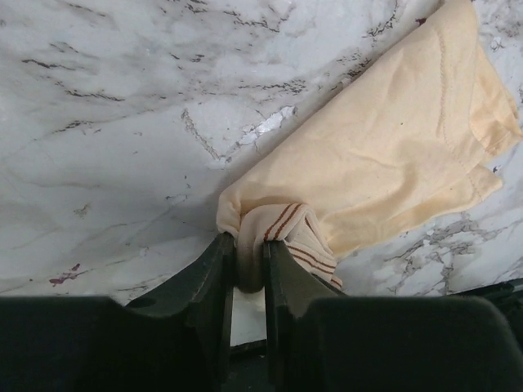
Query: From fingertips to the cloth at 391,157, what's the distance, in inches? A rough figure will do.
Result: 4 in
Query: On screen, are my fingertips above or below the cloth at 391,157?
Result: below
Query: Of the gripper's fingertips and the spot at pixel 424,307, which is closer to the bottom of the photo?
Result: the spot at pixel 424,307
